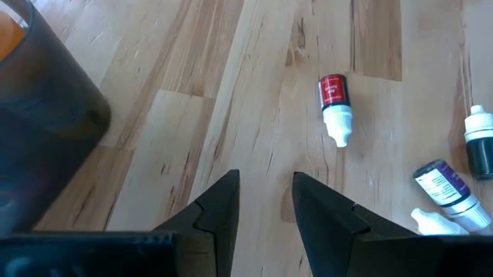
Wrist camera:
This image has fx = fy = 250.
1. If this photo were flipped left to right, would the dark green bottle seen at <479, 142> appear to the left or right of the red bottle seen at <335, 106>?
Left
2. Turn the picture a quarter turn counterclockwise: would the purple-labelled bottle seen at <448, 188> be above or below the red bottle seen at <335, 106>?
Above
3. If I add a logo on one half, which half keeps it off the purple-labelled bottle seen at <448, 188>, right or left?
Left
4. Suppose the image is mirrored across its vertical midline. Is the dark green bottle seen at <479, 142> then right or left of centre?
Left
